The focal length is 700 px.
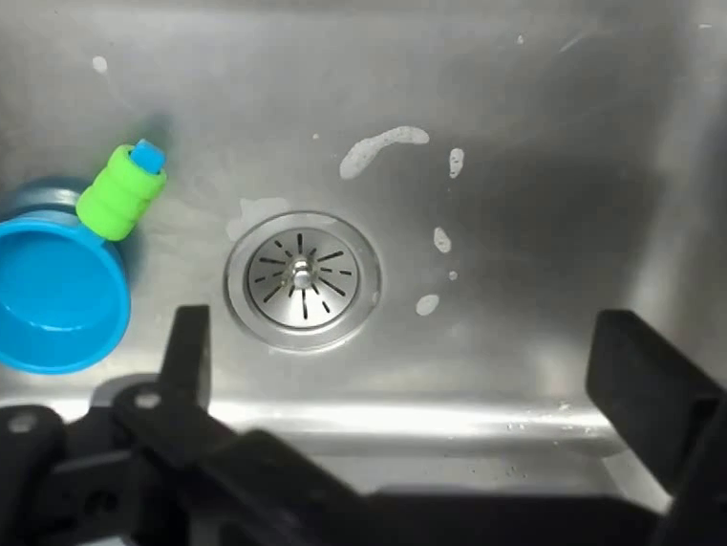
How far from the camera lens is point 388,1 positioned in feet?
1.391

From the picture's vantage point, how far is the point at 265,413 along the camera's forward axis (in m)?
0.563

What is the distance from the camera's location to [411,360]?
557mm

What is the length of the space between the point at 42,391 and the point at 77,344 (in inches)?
2.75

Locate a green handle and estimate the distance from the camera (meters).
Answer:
(122,197), 0.412 meters

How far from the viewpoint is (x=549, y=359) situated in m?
0.568

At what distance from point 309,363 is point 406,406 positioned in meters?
0.089

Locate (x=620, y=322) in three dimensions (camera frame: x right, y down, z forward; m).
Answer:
(0.055, 0.011, 0.159)

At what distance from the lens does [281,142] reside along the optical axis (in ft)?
1.511

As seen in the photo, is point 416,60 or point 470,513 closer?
point 470,513

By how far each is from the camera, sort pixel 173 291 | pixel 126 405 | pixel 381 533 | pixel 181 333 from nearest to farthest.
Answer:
pixel 381 533
pixel 126 405
pixel 181 333
pixel 173 291

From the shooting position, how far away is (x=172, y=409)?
0.363ft

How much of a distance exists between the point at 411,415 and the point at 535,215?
18.8 centimetres

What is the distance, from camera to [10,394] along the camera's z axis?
52.6 cm

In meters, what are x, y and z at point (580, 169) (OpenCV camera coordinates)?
(0.144, -0.070, 0.493)

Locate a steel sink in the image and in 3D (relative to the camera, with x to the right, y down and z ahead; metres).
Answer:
[505, 82], at (0.089, -0.121, 0.458)

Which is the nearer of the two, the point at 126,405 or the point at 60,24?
the point at 126,405

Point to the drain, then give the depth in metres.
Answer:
[304,277], 0.513 metres

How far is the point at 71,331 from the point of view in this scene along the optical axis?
0.506 metres

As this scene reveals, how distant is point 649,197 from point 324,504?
473mm

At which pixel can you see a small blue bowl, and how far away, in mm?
(42, 297), 497 mm
